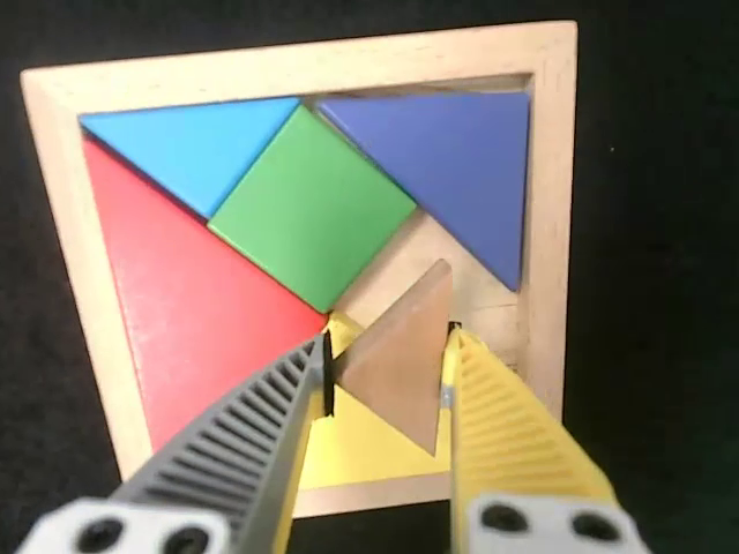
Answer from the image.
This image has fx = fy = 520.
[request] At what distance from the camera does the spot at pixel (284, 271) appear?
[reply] approximately 12.8 cm
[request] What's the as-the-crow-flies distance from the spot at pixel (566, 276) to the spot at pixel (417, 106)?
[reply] approximately 5.6 cm
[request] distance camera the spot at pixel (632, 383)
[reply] approximately 14.4 cm
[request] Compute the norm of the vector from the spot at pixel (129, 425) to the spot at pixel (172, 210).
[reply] approximately 5.8 cm
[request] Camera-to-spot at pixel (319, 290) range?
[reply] approximately 13.0 cm
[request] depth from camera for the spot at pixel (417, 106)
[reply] approximately 12.1 cm
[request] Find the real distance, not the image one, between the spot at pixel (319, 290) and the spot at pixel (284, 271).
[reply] approximately 1.0 cm
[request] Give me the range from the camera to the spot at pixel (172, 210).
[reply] approximately 12.3 cm
